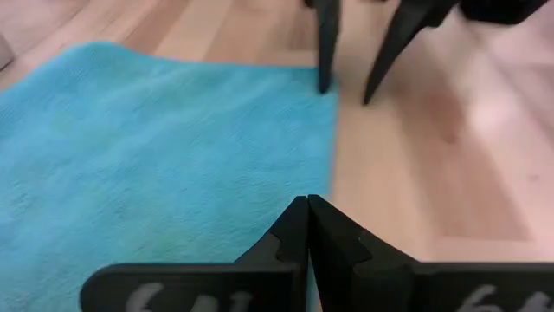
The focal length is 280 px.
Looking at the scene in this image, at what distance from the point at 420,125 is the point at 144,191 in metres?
0.16

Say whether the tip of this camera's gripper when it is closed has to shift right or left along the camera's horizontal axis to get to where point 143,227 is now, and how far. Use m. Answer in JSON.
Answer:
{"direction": "left", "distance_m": 0.070}

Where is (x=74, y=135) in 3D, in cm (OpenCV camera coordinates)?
(-12.0, -1.3, 16.2)

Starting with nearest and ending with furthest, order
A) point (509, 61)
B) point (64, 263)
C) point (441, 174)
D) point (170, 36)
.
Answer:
1. point (64, 263)
2. point (441, 174)
3. point (509, 61)
4. point (170, 36)

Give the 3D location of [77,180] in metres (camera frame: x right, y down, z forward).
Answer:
(-0.103, 0.011, 0.141)

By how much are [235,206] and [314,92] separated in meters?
0.10

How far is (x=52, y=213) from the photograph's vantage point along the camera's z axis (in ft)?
0.42

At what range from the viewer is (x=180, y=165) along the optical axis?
0.15 meters

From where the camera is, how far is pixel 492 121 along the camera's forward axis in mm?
166

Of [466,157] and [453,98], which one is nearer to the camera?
[466,157]

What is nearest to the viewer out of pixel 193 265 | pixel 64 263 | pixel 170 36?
pixel 193 265

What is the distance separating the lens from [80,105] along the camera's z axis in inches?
6.94

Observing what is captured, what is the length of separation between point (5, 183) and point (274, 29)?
221 millimetres

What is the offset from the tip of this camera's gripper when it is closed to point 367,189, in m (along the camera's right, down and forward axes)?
(0.033, -0.004, 0.027)

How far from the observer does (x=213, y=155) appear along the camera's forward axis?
15.0 centimetres

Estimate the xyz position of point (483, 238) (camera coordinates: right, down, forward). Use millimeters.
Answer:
(87, 34, 118)

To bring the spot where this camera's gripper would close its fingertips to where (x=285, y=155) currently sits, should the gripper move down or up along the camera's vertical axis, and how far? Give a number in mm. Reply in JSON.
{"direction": "up", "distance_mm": 21}

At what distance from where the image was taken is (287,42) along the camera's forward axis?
0.24 metres

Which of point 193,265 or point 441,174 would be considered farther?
point 441,174

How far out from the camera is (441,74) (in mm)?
200

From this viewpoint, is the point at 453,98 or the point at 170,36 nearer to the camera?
the point at 453,98

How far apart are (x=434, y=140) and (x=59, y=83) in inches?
9.42

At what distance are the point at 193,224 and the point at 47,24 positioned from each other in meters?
0.30

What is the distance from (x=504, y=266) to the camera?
0.04 metres

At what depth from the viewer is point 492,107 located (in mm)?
175

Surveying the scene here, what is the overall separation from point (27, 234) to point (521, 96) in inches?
11.22

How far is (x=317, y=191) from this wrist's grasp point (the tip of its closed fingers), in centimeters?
2.7
